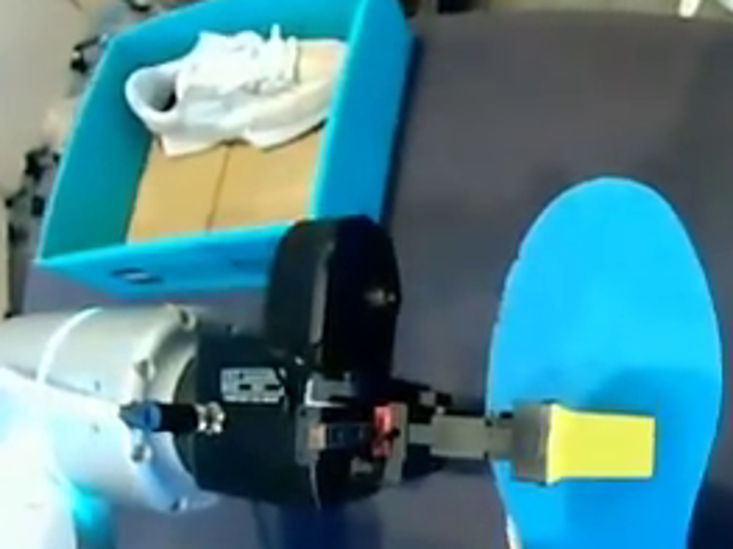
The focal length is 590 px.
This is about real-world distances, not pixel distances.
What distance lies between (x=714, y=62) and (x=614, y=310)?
0.495 metres

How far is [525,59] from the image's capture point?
60.9 centimetres

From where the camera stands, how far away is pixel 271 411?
209 mm

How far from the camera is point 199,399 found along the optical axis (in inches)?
9.00

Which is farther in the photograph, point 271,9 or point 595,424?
point 271,9

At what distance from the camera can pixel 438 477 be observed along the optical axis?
50.8 centimetres

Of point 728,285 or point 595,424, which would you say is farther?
point 728,285

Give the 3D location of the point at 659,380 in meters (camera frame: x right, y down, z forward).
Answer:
(0.104, 0.037, 0.189)

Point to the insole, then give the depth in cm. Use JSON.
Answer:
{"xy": [608, 321], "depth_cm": 20.2}

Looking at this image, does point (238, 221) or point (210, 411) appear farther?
point (238, 221)

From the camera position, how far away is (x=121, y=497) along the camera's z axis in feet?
0.816

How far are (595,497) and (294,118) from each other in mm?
545

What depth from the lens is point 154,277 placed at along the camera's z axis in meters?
0.624

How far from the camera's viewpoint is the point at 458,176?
589 millimetres

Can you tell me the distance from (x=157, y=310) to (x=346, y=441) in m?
0.136

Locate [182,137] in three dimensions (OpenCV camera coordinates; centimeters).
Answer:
(-23.7, -17.4, 69.9)

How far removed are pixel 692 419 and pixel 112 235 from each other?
712 millimetres

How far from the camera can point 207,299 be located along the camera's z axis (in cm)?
66.1
